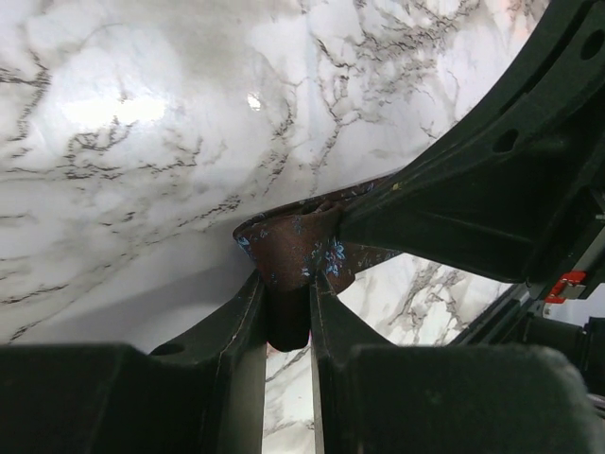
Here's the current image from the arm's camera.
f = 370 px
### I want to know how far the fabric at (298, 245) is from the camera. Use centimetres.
14.0 centimeters

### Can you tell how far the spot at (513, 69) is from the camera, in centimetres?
13.3 centimeters

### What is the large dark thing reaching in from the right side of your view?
It looks like a black gripper jaw or finger with holes in it.

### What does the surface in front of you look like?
It is a shiny white surface with grey marble-like veins.

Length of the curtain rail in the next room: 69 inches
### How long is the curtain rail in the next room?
The curtain rail in the next room is 69 inches long.

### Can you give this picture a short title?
Handling patterned fabric

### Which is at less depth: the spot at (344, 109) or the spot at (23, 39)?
the spot at (23, 39)

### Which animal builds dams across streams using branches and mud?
Beavers build dams across streams using branches and mud.

